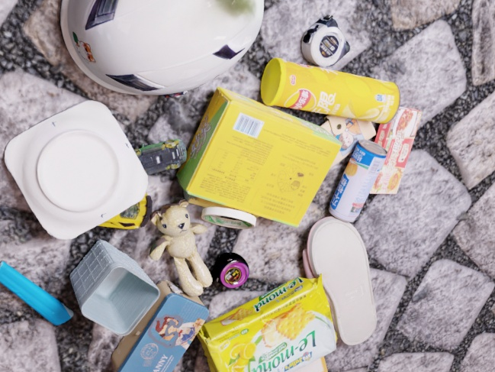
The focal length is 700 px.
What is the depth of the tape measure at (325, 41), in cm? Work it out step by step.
Edges: (305, 59), (340, 29)
Actual span parallel to the image plane ≈ 7.1 cm
Span in the image = √((340 - 305)² + (59 - 29)²) = 46 px
Depth = focal length × actual span / span in the image = 700 × 7.1 / 46 = 108.0 cm
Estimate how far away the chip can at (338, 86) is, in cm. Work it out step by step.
Edges: (260, 80), (399, 102)
Actual span parallel to the image plane ≈ 21.7 cm
Span in the image = √((399 - 260)² + (102 - 80)²) = 141 px
Depth = focal length × actual span / span in the image = 700 × 21.7 / 141 = 107.7 cm
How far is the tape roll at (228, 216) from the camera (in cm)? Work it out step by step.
Edges: (201, 212), (256, 223)
Actual span parallel to the image plane ≈ 8.7 cm
Span in the image = √((256 - 201)² + (223 - 212)²) = 56 px
Depth = focal length × actual span / span in the image = 700 × 8.7 / 56 = 108.7 cm
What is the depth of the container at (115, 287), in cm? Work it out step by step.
Edges: (79, 263), (143, 316)
Actual span parallel to the image plane ≈ 12.4 cm
Span in the image = √((143 - 79)² + (316 - 263)²) = 83 px
Depth = focal length × actual span / span in the image = 700 × 12.4 / 83 = 104.6 cm
